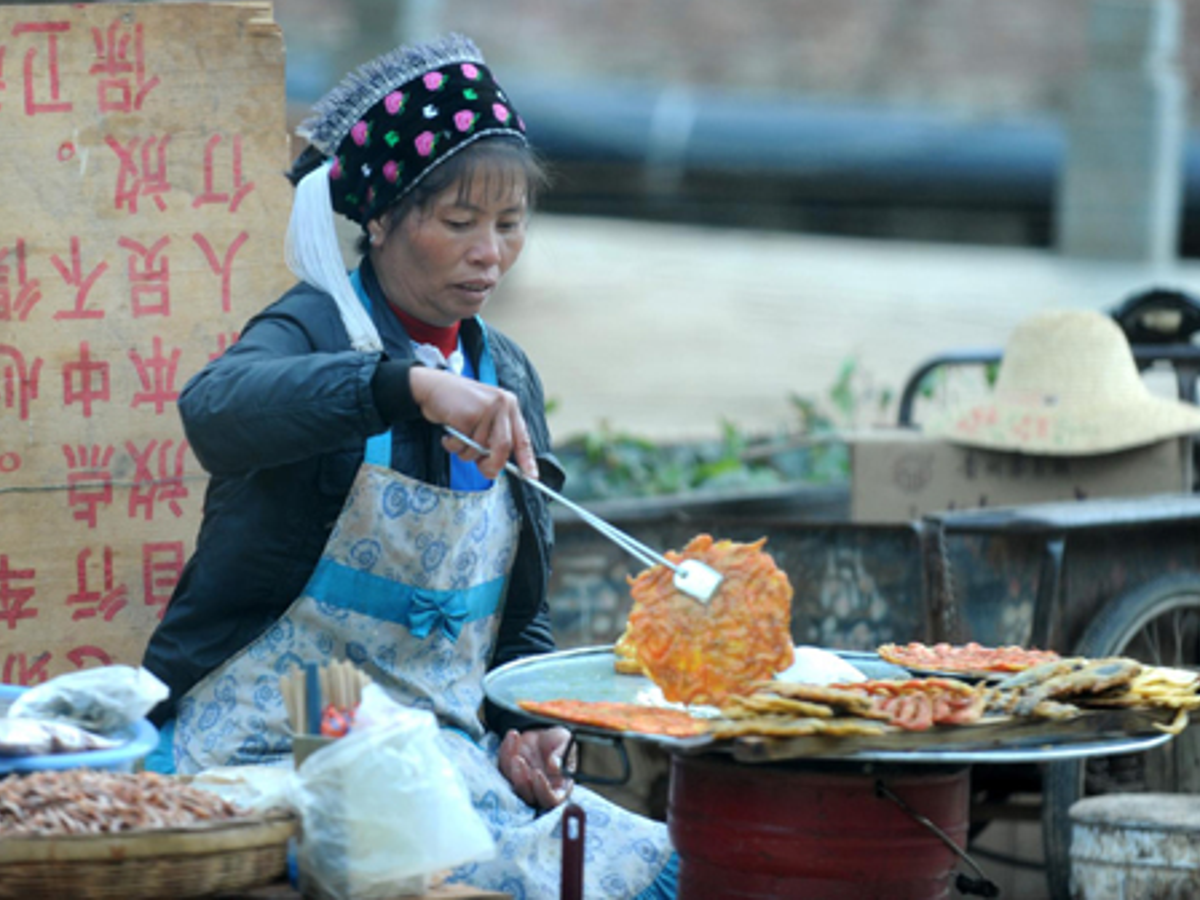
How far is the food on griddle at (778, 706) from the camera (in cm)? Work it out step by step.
Edge pixels: (722, 708), (832, 709)
True size ≈ 13.5 cm
Size in pixels = √((832 - 722)² + (709 - 708)²) = 110 px
Focal length ≈ 4290 px
Depth = focal length × true size / size in pixels = 4290 × 13.5 / 110 = 526.5 cm
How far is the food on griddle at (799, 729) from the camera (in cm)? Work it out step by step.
Edge pixels: (709, 728), (890, 726)
True size ≈ 21.7 cm
Size in pixels = √((890 - 709)² + (728 - 726)²) = 181 px
Depth = focal length × true size / size in pixels = 4290 × 21.7 / 181 = 514.3 cm
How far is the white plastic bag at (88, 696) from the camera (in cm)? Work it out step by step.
Edge pixels: (12, 718), (169, 688)
True size ≈ 20.4 cm
Size in pixels = √((169 - 12)² + (718 - 688)²) = 160 px
Depth = focal length × true size / size in pixels = 4290 × 20.4 / 160 = 547.0 cm
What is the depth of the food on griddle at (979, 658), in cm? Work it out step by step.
Edge pixels: (879, 656), (1061, 657)
True size ≈ 26.5 cm
Size in pixels = √((1061 - 879)² + (657 - 656)²) = 182 px
Depth = focal length × true size / size in pixels = 4290 × 26.5 / 182 = 624.6 cm
